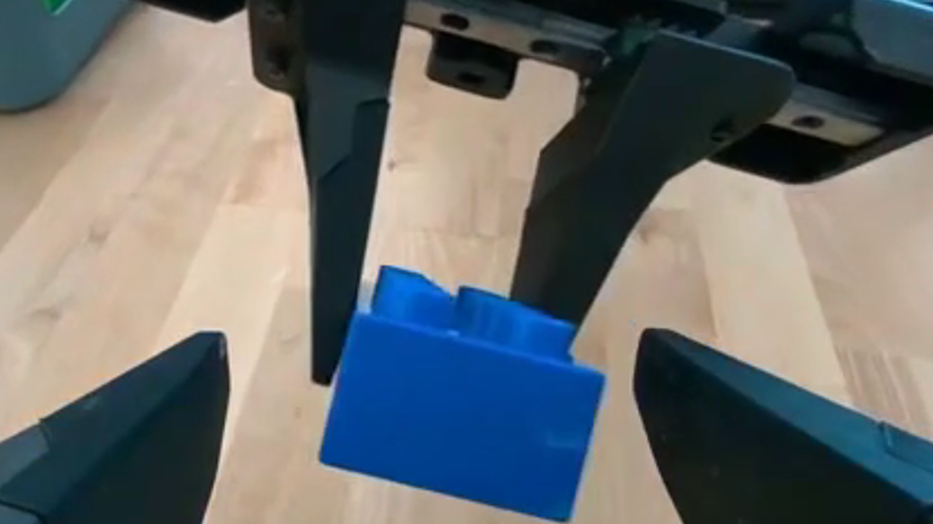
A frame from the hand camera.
Find the depth of the blue block located at (466, 396). Give it in cm. No need to be exact.
approximately 9 centimeters
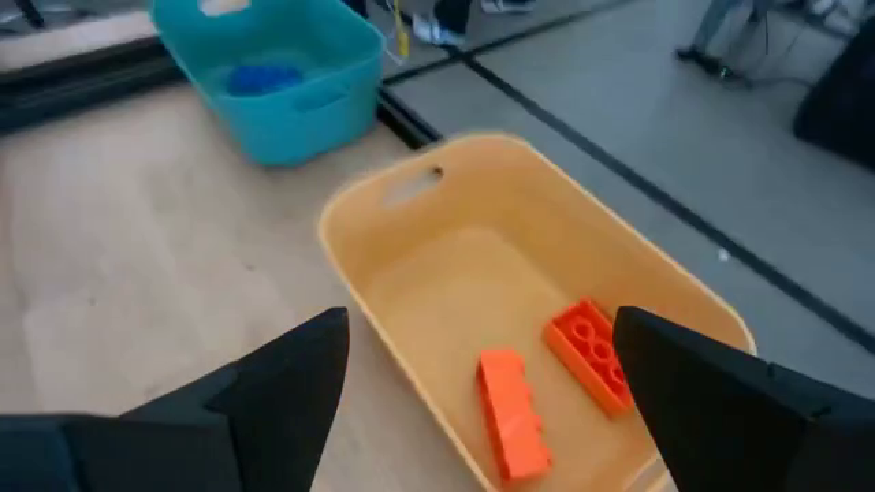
Find the depth of the orange-red block located at (521, 451). Give it in cm. No need to be exact.
approximately 21 centimeters
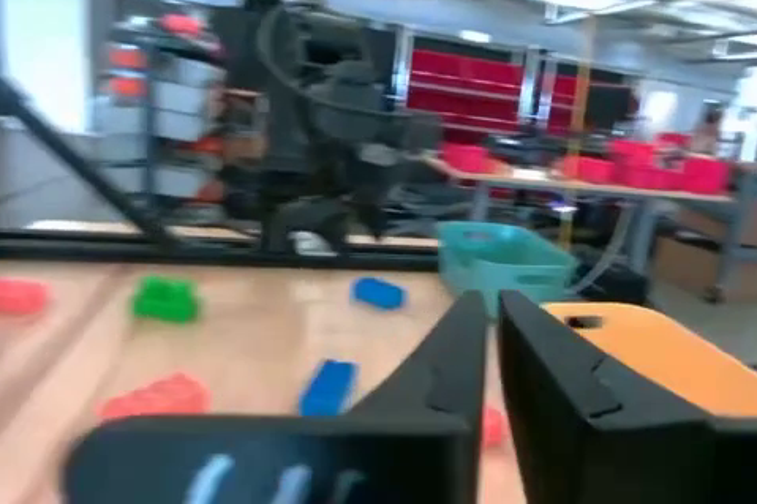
Find the depth of the orange-red block located at (176, 394). Give it in cm. No need to be exact.
approximately 38 centimeters
